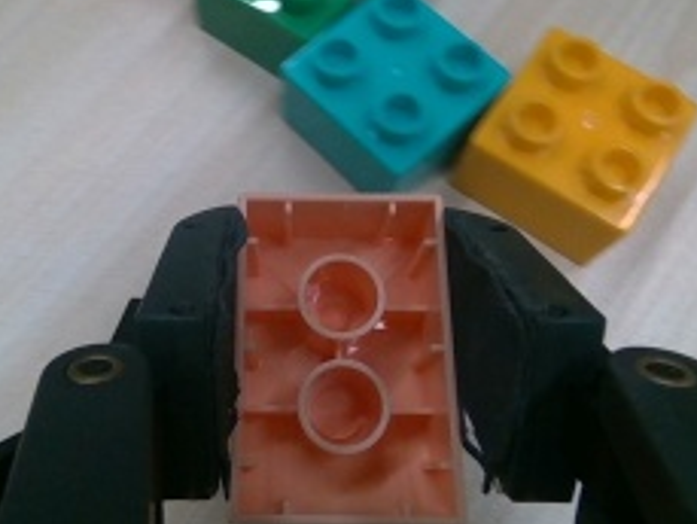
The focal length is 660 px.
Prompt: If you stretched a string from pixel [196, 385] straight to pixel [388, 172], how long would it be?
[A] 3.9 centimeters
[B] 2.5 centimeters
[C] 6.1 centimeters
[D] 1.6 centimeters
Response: C

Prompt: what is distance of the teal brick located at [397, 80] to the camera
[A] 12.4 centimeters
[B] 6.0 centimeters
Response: A

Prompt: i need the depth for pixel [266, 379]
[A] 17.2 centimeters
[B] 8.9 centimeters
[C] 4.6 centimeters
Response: B

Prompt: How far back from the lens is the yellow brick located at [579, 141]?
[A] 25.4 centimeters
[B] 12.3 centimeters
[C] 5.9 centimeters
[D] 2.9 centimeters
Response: B

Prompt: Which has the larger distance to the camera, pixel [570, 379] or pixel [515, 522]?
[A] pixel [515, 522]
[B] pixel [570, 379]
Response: A

